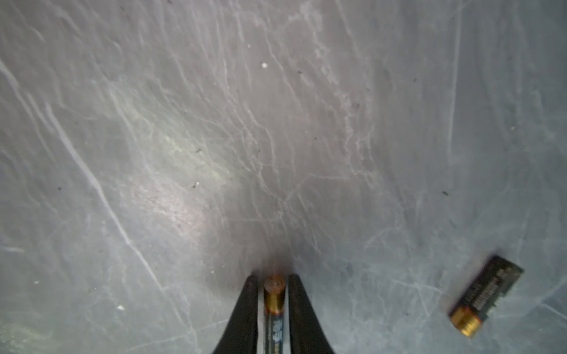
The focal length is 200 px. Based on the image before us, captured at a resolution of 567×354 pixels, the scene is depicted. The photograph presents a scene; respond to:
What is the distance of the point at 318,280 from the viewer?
0.10 m

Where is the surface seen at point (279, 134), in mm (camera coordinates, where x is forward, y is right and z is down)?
(82, 1, -14)

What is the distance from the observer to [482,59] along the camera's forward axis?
0.08 metres

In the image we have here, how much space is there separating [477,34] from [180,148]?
0.13 meters

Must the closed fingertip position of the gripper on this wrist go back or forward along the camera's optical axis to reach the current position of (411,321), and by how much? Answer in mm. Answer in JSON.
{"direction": "forward", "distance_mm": 18}

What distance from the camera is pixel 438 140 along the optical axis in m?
0.09

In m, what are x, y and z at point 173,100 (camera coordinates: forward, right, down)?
(0.076, -0.039, -0.025)

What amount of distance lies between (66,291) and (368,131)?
15.1 centimetres

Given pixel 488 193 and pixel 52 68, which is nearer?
pixel 52 68

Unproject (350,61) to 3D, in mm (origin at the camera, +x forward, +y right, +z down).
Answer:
(78, 29, -41)

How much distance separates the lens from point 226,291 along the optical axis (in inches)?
3.84

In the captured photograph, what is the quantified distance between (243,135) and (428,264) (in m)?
0.11

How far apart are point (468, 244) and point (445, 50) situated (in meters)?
0.09

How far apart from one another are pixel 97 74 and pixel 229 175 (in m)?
0.06

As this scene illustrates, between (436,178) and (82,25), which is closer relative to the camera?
(82,25)

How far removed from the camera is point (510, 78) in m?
0.09

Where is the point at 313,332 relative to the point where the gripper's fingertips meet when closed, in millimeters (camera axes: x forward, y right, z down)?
(-32, 12, -3)

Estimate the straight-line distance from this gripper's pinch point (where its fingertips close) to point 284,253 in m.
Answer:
0.01

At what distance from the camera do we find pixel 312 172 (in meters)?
0.09

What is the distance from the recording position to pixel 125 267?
0.09 m

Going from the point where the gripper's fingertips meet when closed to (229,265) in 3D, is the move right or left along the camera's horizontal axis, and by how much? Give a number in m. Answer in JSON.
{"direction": "left", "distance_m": 0.022}

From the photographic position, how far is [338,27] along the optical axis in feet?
0.25

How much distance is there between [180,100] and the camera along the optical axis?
0.250 feet

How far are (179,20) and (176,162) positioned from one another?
0.158ft
